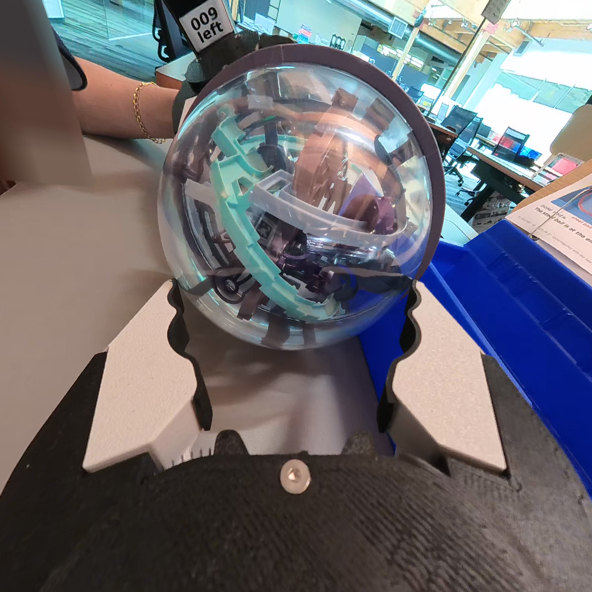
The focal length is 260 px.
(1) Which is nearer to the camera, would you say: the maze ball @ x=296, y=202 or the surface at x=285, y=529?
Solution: the surface at x=285, y=529
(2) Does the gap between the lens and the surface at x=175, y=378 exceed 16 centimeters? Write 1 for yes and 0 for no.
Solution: 0
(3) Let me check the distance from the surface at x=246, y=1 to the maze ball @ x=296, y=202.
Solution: around 700.9 centimeters
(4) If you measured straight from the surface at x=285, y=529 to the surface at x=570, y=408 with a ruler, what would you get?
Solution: around 32.0 centimeters
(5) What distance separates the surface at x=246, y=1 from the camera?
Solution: around 463.9 centimeters
